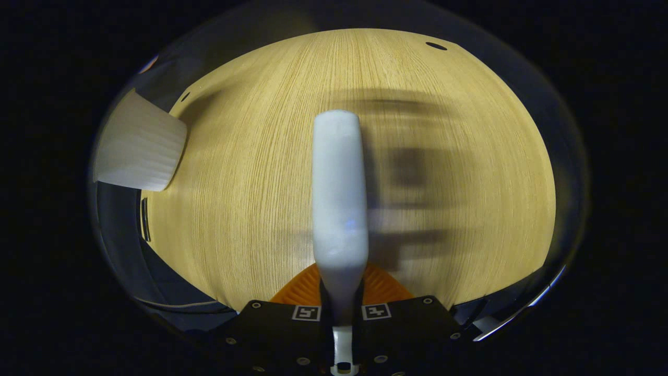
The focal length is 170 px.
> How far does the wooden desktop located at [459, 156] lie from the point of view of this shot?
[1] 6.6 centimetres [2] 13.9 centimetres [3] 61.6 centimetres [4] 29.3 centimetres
[2] 13.9 centimetres
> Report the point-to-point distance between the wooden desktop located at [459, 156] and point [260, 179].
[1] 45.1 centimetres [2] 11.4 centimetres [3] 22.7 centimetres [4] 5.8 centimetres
[3] 22.7 centimetres
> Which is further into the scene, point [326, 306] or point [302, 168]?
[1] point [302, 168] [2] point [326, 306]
[1] point [302, 168]
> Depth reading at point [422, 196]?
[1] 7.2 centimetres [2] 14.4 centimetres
[2] 14.4 centimetres
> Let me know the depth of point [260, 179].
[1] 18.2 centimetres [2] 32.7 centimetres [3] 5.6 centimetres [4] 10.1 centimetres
[1] 18.2 centimetres
